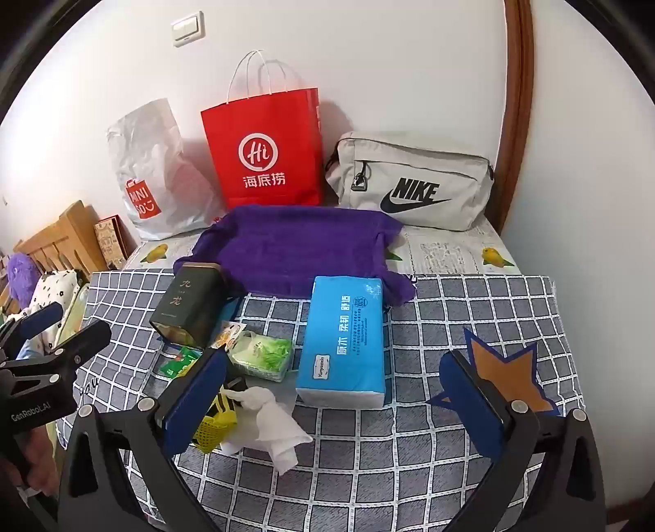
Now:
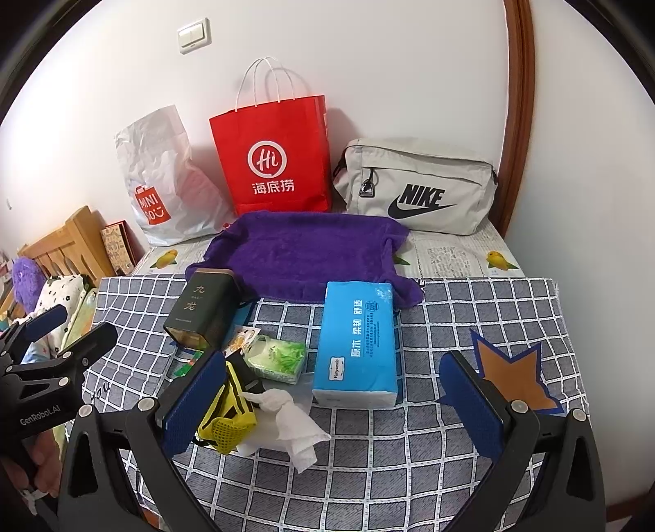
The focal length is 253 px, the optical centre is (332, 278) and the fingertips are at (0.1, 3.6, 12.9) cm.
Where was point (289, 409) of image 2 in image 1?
[270, 409]
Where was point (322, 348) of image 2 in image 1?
[307, 345]
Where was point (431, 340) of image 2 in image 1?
[423, 338]
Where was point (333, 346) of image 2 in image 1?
[318, 343]
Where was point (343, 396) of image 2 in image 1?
[329, 396]
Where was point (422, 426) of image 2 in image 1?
[411, 428]
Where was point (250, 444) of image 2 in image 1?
[233, 443]
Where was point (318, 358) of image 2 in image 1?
[303, 355]
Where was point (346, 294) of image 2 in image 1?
[333, 290]
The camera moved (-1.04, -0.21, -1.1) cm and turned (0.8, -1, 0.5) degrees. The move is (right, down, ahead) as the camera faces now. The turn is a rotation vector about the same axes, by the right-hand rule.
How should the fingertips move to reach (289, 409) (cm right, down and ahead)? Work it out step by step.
Same point in image 1: (270, 409)
Lens distortion: too large to triangulate
Depth ~ 20.3 cm
Right of the camera ~ -3.9 cm
Down from the camera ~ 11.8 cm
Offset = (right, down, depth) - fingertips = (-3.9, 11.8, 20.3) - (0.1, 3.6, 12.9) = (-4.0, 8.2, 7.4) cm
Between the fingers? no
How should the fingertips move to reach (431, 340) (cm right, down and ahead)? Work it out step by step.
Same point in image 1: (423, 338)
Lens distortion: small
Without the rotation = (423, 338) rotated by (-0.8, 1, -0.5) degrees = (429, 341)
Shift in x = 429 - 431 = -2 px, too small to triangulate
Depth ~ 32.4 cm
Right of the camera ~ 13.7 cm
Down from the camera ~ 8.6 cm
Offset = (right, down, depth) - fingertips = (13.7, 8.6, 32.4) - (0.1, 3.6, 12.9) = (13.6, 5.0, 19.5) cm
Between the fingers? no
